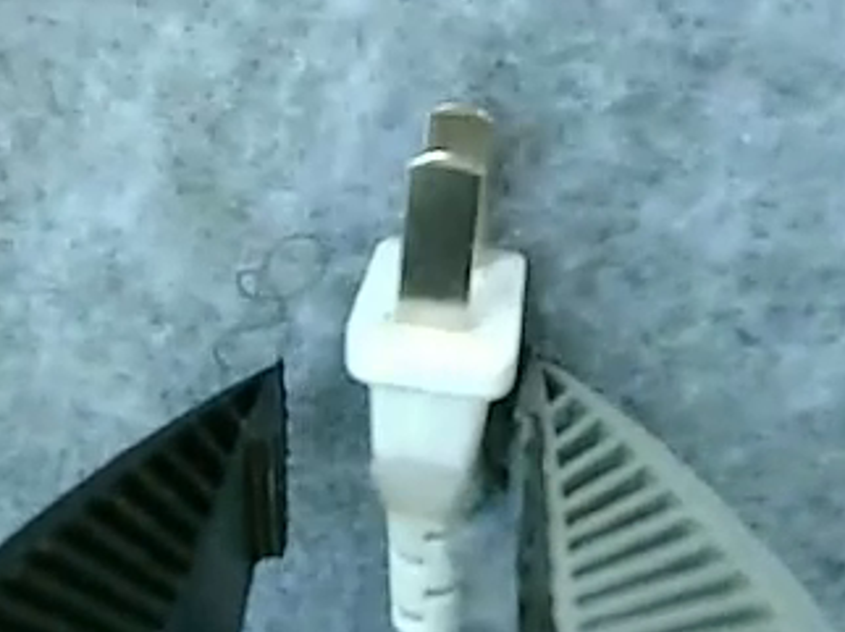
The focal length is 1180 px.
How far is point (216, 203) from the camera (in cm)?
14.5
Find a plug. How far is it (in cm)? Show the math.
Position in the image: (442, 297)
Edge pixels: (388, 535), (484, 116)
Apparent size = √((484 - 388)² + (535 - 116)²) = 430 px
True size ≈ 4.9 cm
Depth = focal length × true size / apparent size = 1180 × 4.9 / 430 = 13.4 cm
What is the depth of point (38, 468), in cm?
16.3
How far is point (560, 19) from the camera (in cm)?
13.1
